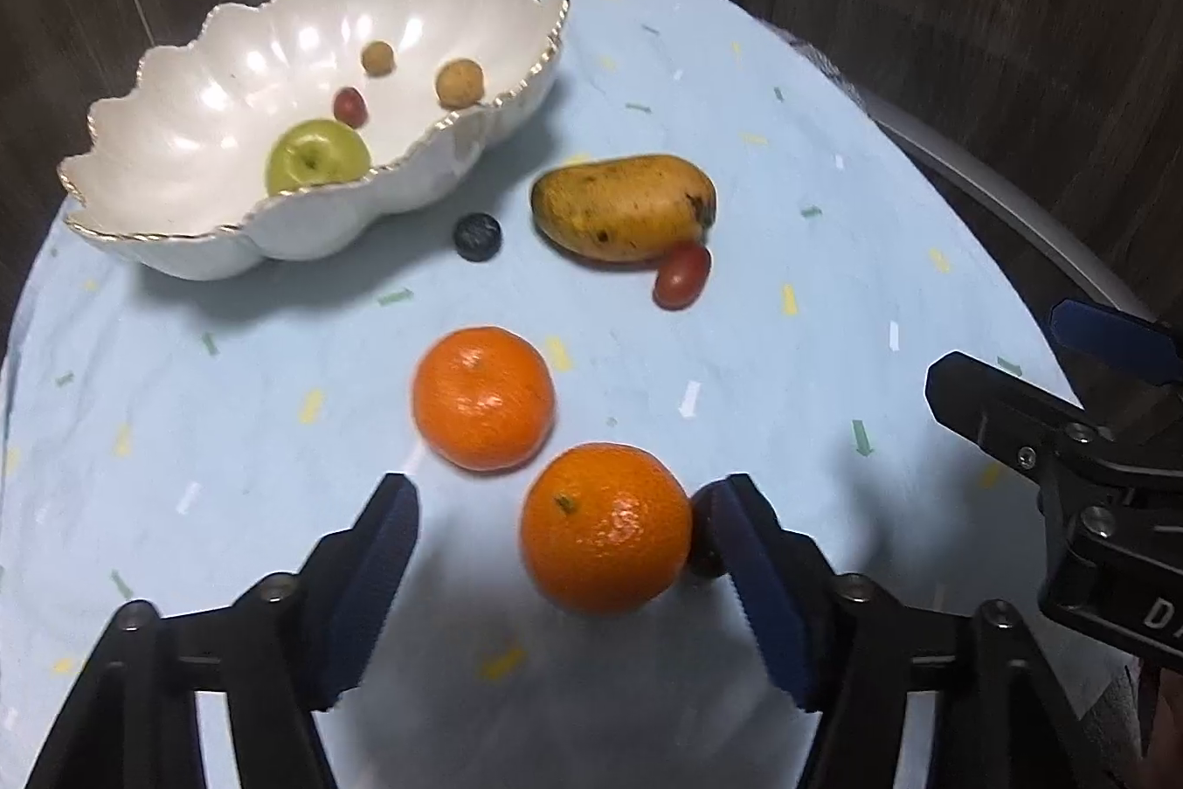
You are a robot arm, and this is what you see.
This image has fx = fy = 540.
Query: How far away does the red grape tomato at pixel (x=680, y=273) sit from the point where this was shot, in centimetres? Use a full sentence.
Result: The estimated depth of the red grape tomato at pixel (x=680, y=273) from the camera is 19.9 centimetres.
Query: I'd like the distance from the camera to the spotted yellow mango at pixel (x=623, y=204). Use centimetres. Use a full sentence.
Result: The spotted yellow mango at pixel (x=623, y=204) lies at roughly 19.5 centimetres from the camera.
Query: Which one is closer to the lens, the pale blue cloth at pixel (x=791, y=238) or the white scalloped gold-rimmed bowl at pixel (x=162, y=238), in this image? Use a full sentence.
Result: Of the pale blue cloth at pixel (x=791, y=238) and the white scalloped gold-rimmed bowl at pixel (x=162, y=238), nearest the camera position is the white scalloped gold-rimmed bowl.
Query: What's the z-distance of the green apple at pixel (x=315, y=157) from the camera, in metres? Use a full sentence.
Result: Looking through the camera, the green apple at pixel (x=315, y=157) is about 0.194 metres away.
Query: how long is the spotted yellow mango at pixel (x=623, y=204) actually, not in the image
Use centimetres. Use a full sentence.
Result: Based on the photo, the length of the spotted yellow mango at pixel (x=623, y=204) is estimated at 7.4 centimetres.
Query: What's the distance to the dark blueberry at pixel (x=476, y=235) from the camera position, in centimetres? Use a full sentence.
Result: From the lens, the dark blueberry at pixel (x=476, y=235) is about 21.6 centimetres away.
